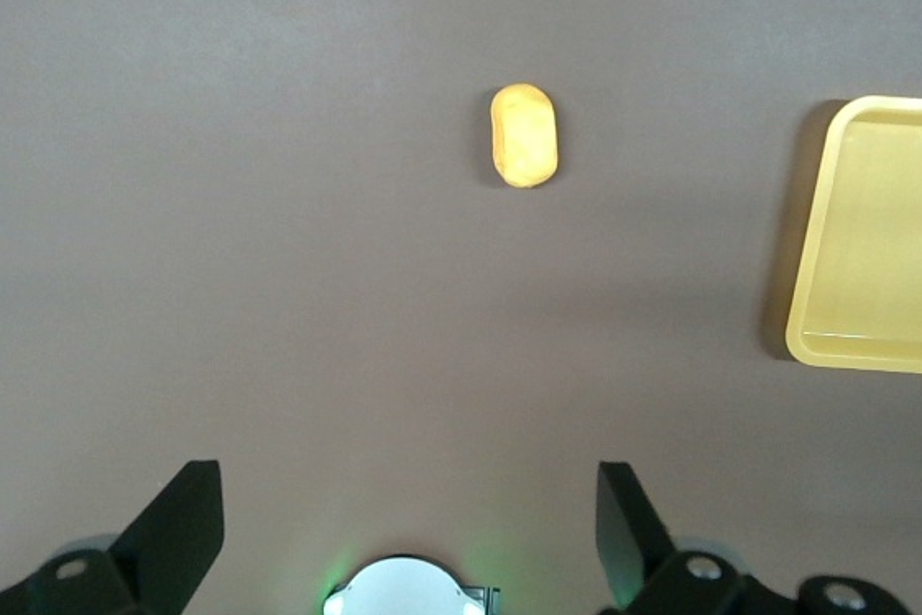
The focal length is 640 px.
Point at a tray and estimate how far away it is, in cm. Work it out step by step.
Location: (881, 298)
Endpoints: (877, 368), (895, 97)
Span in pixels = sqrt((895 - 877)^2 + (368 - 97)^2) = 272 px
Real span: about 26.3 cm
Distance = focal length * real span / span in pixels = 640 * 26.3 / 272 = 61.9 cm
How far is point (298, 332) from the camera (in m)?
0.677
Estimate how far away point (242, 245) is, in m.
0.657
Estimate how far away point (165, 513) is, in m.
0.125
